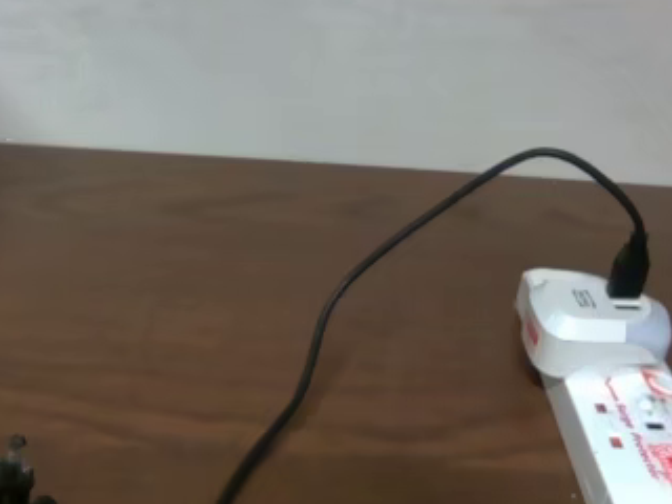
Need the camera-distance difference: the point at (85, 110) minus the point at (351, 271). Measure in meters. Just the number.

0.168

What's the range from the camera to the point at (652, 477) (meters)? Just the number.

0.278

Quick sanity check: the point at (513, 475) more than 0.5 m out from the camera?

No

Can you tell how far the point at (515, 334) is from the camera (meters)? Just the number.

0.403

